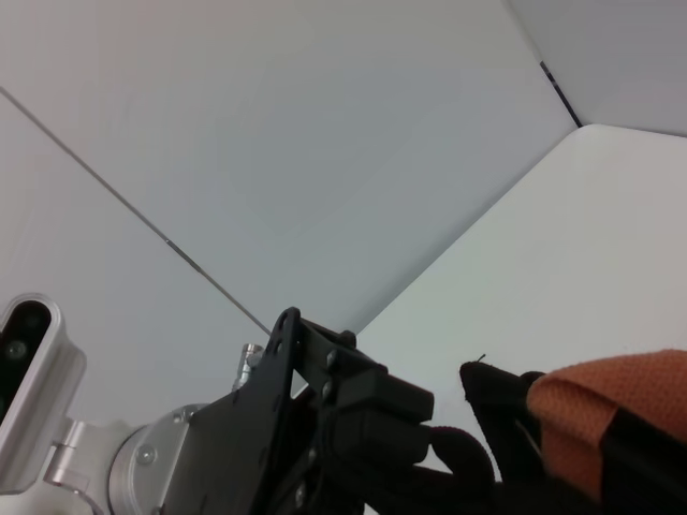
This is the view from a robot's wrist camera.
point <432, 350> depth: 59 centimeters
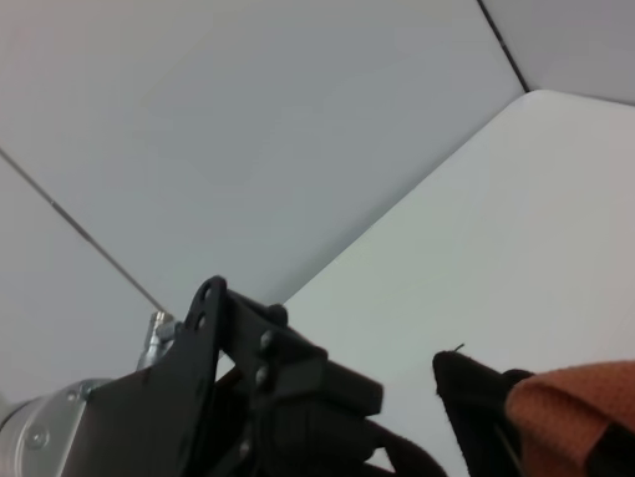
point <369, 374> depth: 57 centimeters
